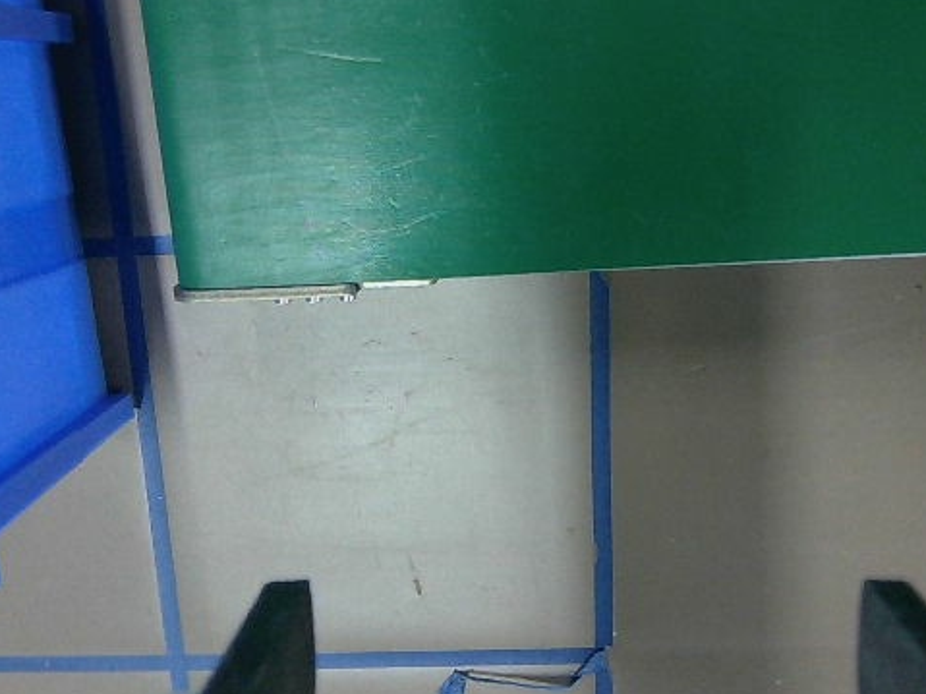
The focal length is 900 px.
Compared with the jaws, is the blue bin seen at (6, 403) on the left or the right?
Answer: The answer is left.
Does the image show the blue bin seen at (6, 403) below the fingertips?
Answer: No.
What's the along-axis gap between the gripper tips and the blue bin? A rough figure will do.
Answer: I'd say 21 cm.
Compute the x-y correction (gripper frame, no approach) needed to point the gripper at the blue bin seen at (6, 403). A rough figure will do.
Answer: The gripper should go 23 cm left and 2 cm down.
